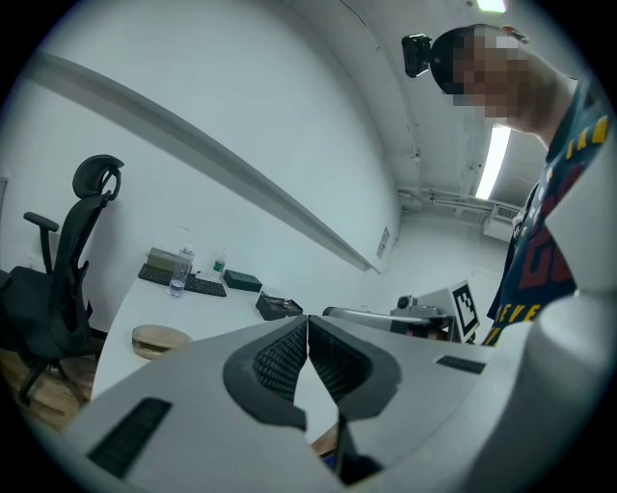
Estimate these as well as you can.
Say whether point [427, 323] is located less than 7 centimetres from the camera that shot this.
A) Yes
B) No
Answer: B)
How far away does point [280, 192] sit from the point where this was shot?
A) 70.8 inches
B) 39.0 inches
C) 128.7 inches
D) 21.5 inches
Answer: B)
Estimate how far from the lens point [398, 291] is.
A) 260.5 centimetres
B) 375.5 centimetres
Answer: A)
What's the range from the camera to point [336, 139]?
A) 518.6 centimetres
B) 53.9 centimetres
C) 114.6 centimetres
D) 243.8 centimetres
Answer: C)
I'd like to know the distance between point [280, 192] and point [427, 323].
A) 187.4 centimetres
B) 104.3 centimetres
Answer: B)
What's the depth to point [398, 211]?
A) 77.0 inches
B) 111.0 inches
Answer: B)
